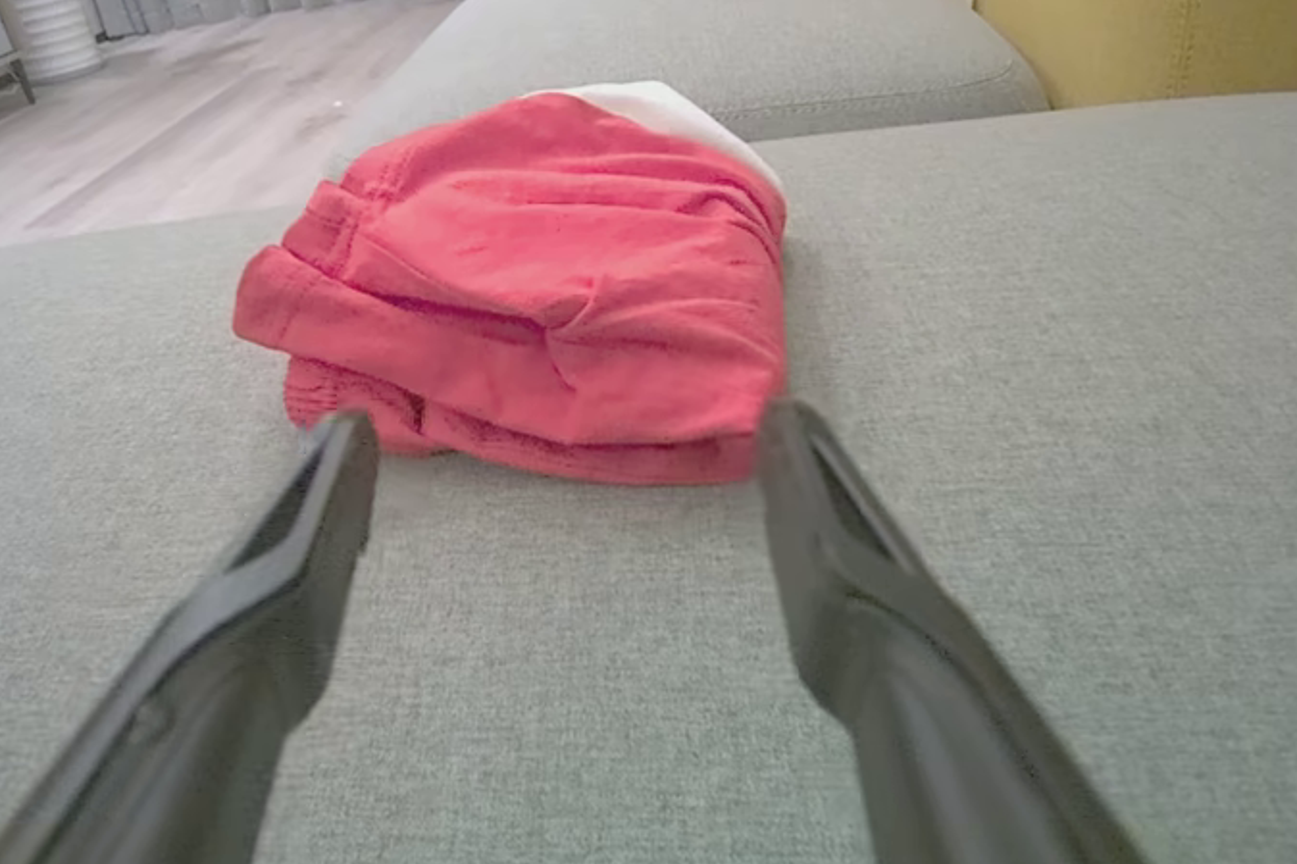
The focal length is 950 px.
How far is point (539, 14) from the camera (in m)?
0.904
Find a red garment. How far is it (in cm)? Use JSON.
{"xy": [514, 291], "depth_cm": 23.8}
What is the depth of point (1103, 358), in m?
0.266
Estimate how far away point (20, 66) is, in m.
3.038
